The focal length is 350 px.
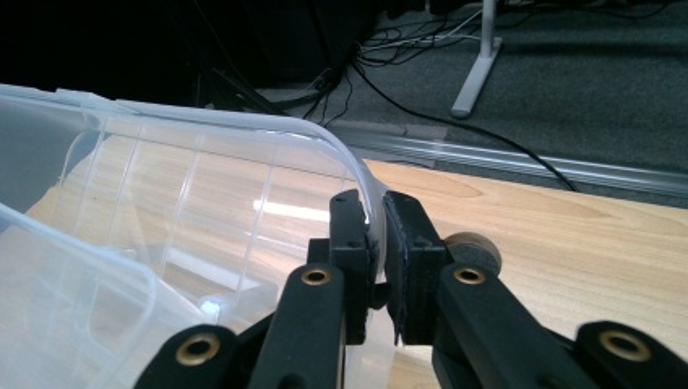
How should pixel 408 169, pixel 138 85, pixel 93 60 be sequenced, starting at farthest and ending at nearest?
pixel 138 85
pixel 93 60
pixel 408 169

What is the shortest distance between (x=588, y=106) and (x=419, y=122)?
0.566 metres

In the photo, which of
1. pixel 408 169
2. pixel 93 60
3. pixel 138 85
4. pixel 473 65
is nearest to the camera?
pixel 408 169

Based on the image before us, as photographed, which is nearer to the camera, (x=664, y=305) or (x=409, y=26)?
(x=664, y=305)

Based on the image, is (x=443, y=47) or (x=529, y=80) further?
(x=443, y=47)

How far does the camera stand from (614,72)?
1257 millimetres

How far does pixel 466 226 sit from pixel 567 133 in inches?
42.43

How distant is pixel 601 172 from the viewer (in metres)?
1.005

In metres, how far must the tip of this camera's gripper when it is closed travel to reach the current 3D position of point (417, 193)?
0.223

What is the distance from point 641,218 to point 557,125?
3.500 feet

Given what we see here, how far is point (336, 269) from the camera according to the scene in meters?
0.072

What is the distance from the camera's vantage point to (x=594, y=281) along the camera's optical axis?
0.791 feet

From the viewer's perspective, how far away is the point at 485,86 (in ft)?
4.519

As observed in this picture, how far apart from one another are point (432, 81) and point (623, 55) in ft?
2.264

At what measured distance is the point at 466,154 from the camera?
118.3 centimetres

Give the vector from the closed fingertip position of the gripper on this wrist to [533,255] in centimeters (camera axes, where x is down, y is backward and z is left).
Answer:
(3.9, -15.1, -13.3)

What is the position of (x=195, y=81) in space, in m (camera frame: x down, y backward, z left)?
(-0.469, -1.461, 0.615)

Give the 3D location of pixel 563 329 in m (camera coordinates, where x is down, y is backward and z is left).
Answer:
(0.088, -0.227, -0.143)

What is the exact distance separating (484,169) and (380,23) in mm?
1168

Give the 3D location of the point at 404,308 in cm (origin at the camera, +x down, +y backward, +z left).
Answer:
(2.6, -7.9, -1.4)

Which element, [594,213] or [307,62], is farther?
[307,62]

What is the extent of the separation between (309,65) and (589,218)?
1.422 metres

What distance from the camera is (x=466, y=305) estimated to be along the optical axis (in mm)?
61

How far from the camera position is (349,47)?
5.401ft

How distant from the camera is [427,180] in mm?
334

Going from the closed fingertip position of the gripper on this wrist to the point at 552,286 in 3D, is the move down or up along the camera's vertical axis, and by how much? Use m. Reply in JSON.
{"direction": "down", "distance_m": 0.058}

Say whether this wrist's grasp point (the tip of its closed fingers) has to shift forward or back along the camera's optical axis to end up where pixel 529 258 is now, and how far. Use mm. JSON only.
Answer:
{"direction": "forward", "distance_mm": 150}
